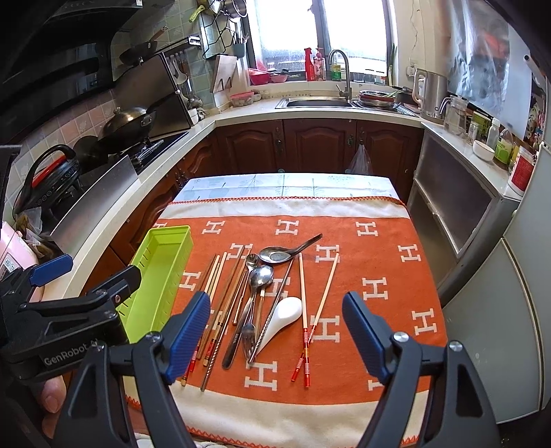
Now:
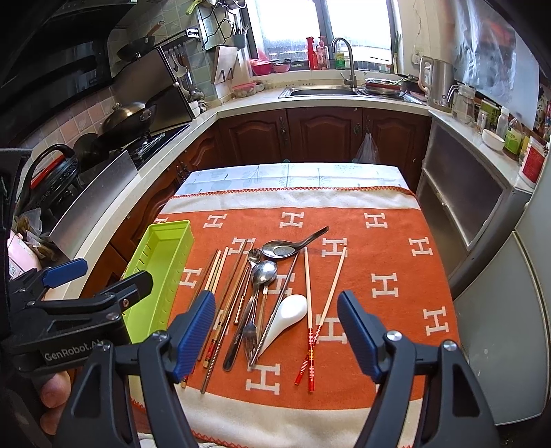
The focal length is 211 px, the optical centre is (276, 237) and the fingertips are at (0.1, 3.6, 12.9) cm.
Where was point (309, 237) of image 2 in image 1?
[304, 244]
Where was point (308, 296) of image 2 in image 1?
[302, 298]
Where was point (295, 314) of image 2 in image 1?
[291, 315]
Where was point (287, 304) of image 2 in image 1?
[283, 306]
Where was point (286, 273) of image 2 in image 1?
[282, 277]
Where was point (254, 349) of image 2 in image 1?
[252, 348]
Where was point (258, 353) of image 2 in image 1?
[256, 351]
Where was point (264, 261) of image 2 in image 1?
[261, 265]
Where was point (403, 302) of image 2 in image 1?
[392, 304]
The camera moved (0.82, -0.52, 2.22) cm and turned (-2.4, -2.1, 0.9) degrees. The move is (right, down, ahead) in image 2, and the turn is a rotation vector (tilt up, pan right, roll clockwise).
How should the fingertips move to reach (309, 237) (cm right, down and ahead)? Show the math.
Match in image 1: (304, 244)
Lens distortion: small
Corrected for the turn = (304, 244) rotated by (2.4, 2.1, -0.9) degrees = (312, 235)
Disparity in x = 312 - 309 = 3 px, too small to triangulate
Depth ≈ 36.0 cm
Right of the camera = (x - centre x) × depth / focal length = (309 - 276) × 36.0 / 211 = 5.6 cm
Down from the camera = (y - centre y) × depth / focal length = (237 - 237) × 36.0 / 211 = 0.0 cm
Offset = (right, down, depth) - fingertips = (5.6, 0.0, 36.0) - (0.1, 3.6, 12.9) = (5.5, -3.6, 23.1) cm
Between the fingers? no
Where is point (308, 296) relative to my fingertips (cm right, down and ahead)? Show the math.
Match in image 1: (302, 298)
Lens distortion: small
Corrected for the turn = (302, 298) rotated by (2.4, 2.1, -0.9) degrees = (310, 288)
Disparity in y = 288 - 296 = -8 px, too small to triangulate
Depth ≈ 31.0 cm
Right of the camera ≈ 4.9 cm
Down from the camera ≈ 8.9 cm
Offset = (right, down, depth) - fingertips = (4.9, 8.9, 31.0) - (0.1, 3.6, 12.9) = (4.8, 5.3, 18.1) cm
Between the fingers? no
